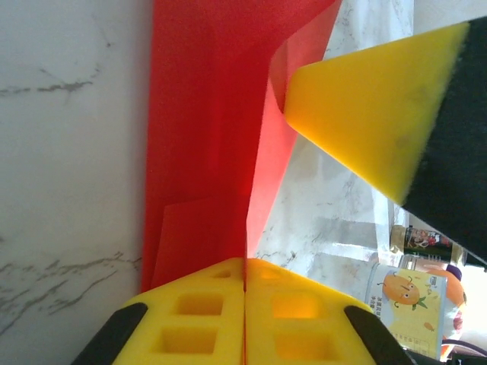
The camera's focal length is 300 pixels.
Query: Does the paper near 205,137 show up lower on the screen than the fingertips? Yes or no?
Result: No.
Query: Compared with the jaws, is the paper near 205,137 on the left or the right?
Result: Relative to the end effector, the paper near 205,137 falls on the left.
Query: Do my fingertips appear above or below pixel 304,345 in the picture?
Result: In the picture, the fingertips are above pixel 304,345.
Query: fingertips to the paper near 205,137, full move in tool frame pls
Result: In the end effector's frame, the offset from the fingertips to the paper near 205,137 is 12 mm to the left, 41 mm up and 14 mm forward.
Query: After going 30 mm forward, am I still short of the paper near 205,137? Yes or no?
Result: no
